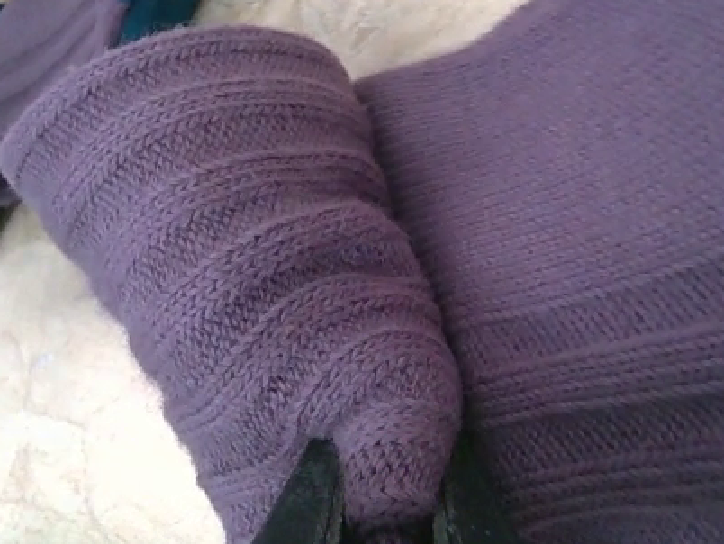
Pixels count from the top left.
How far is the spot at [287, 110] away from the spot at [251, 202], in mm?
16 mm

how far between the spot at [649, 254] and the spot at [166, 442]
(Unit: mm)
130 mm

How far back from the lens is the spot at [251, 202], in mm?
90 mm

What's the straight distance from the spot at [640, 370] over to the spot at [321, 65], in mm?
62 mm

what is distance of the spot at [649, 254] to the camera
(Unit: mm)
85 mm

